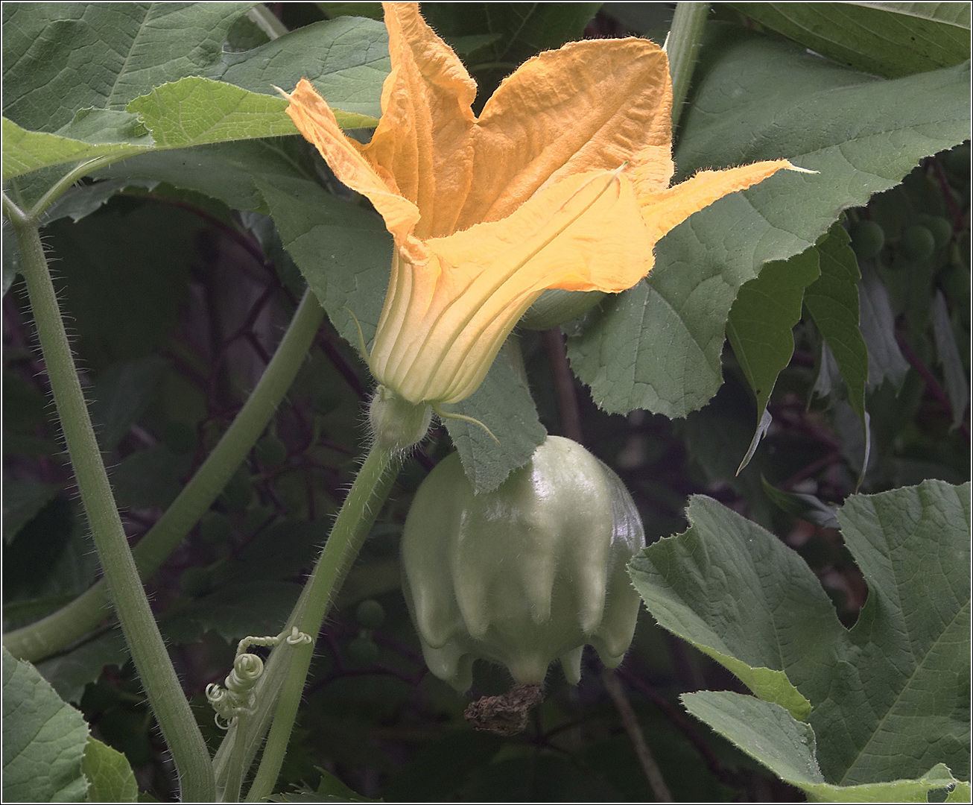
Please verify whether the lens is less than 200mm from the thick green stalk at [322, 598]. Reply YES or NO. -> NO.
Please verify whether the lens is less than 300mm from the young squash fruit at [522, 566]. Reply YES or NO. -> NO.
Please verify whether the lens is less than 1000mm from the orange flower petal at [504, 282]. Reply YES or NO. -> YES.
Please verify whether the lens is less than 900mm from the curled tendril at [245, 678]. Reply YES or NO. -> YES.
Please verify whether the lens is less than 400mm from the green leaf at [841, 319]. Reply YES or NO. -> NO.
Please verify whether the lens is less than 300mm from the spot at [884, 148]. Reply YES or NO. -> NO.
